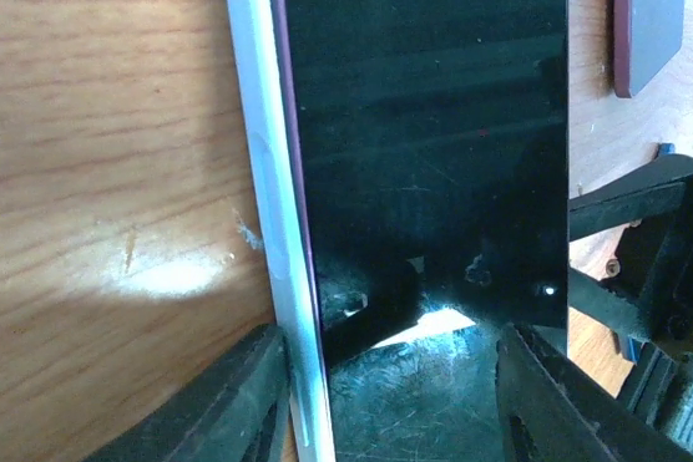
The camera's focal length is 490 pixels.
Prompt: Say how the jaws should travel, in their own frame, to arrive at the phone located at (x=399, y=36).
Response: right 1 millimeter, up 57 millimeters, forward 23 millimeters

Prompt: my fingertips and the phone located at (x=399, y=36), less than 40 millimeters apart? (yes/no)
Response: no

